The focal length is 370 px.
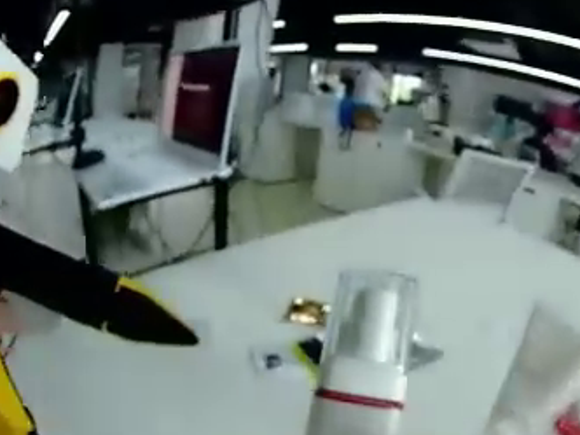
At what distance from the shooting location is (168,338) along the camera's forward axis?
173 millimetres

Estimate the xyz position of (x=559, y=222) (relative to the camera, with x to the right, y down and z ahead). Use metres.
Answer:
(1.799, -0.037, 2.026)

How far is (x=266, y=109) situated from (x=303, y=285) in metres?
3.497

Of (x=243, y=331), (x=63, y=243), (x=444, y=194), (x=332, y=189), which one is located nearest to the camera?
(x=243, y=331)

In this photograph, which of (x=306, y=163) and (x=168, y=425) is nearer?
(x=168, y=425)

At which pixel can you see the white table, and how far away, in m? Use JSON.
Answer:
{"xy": [184, 386], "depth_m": 0.351}

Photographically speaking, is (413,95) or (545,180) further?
(413,95)

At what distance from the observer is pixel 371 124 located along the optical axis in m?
3.014

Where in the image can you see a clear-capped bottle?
[350,421]

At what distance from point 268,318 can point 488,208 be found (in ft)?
5.532

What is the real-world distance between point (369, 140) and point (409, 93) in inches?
81.99

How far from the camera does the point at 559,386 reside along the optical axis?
168mm

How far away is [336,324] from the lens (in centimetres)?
10.9

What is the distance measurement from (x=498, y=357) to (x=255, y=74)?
13.133ft

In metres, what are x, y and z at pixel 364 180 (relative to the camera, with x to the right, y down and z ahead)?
(0.589, -0.302, 2.939)

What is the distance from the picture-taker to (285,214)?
3.078 meters

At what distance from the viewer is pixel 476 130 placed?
13.328ft

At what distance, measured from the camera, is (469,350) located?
42.4 cm

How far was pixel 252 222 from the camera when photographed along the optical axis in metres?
2.849

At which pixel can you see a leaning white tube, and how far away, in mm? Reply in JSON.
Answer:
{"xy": [533, 386], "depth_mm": 184}
